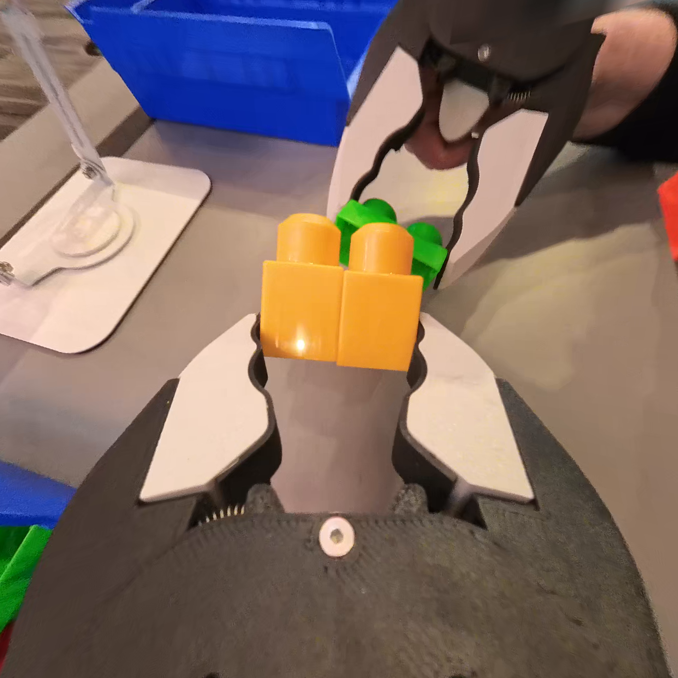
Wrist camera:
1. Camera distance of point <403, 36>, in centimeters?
13.9 centimeters, roughly.
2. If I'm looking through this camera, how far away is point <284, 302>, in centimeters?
Around 11.2 centimeters.
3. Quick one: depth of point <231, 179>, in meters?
0.312 meters.
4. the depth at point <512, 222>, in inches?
Estimated at 10.4 inches.
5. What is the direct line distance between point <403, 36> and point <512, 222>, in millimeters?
I get 184 millimeters.
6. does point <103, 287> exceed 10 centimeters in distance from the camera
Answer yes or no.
yes
